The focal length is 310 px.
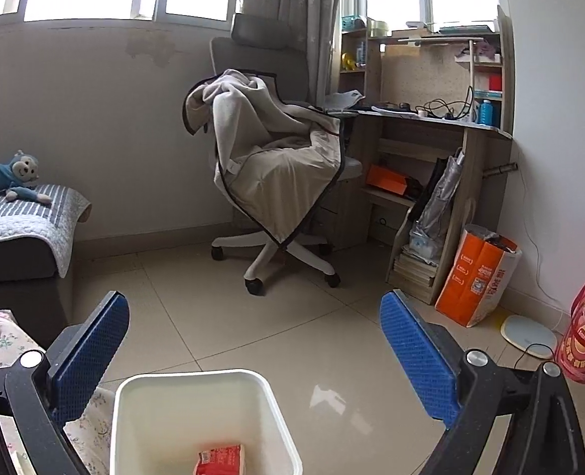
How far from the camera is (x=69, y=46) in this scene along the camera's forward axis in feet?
2.664

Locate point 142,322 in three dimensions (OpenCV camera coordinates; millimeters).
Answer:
(-464, 279, 877)

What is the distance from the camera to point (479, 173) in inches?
42.30

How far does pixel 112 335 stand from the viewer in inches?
3.44

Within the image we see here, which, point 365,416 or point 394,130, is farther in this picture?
point 394,130

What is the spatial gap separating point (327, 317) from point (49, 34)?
153.1 cm

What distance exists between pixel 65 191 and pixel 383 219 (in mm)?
1565

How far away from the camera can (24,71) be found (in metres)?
0.728

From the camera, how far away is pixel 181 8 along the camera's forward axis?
105.8cm

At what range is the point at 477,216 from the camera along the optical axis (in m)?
1.190

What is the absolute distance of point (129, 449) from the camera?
1.030 ft

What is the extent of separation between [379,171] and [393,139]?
20.0 cm

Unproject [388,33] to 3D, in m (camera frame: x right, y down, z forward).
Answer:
(0.553, -1.070, 1.348)

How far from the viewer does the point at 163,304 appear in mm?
991

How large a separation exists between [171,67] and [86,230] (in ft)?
2.679

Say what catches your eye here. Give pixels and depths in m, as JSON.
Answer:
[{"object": "bin", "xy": [278, 423], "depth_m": 0.356}]

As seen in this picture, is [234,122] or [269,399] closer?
[269,399]

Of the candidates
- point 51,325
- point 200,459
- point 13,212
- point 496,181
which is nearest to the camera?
point 200,459
